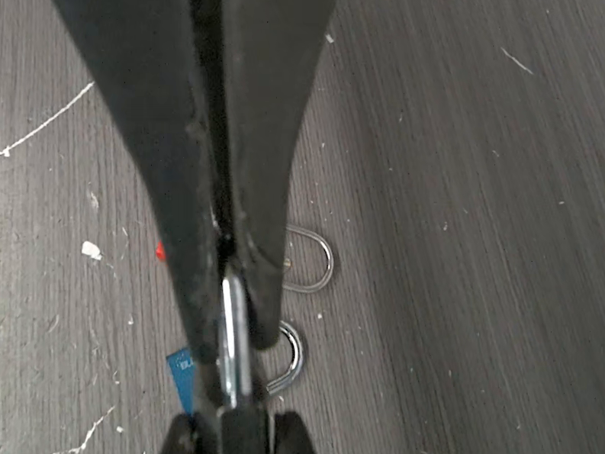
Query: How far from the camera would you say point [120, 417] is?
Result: 0.244m
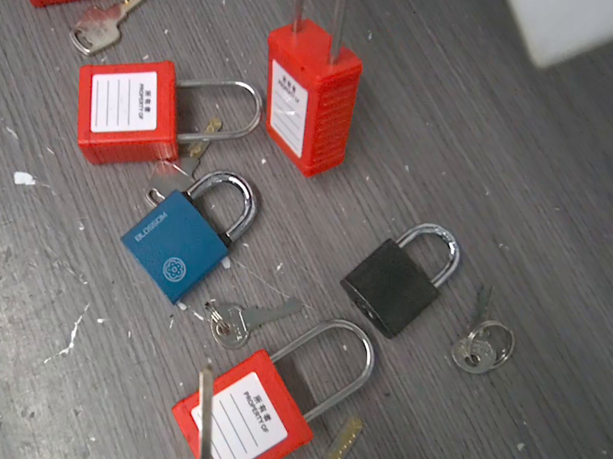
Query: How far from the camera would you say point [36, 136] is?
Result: 0.207m
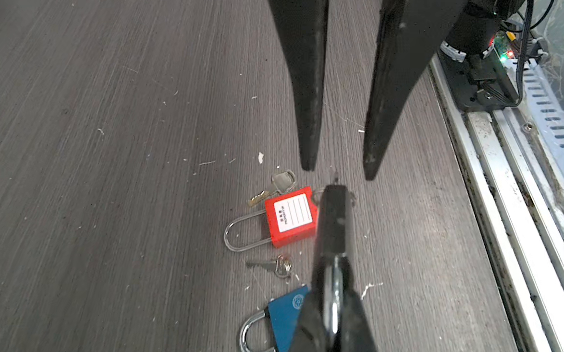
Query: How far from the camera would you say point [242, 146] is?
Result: 0.366m
